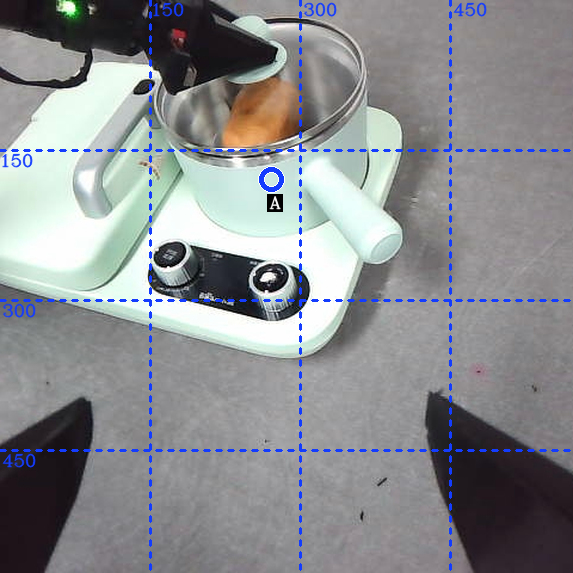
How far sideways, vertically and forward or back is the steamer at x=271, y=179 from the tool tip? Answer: right by 1.0 centimeters, then up by 0.5 centimeters, then forward by 27.3 centimeters
